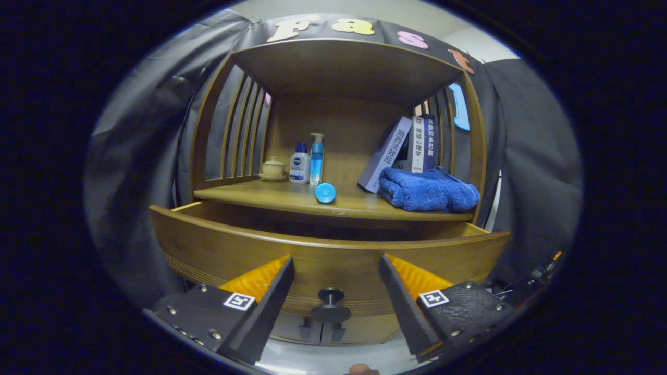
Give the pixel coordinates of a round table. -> I can't find the round table in this picture.
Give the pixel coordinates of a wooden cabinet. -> column 344, row 67
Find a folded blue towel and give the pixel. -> column 427, row 190
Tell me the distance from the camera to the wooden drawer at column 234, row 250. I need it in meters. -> About 0.147 m.
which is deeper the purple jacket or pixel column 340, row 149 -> I don't see the purple jacket anywhere in the frame.
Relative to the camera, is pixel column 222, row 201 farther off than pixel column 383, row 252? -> Yep.
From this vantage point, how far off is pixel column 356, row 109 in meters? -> About 0.559 m.
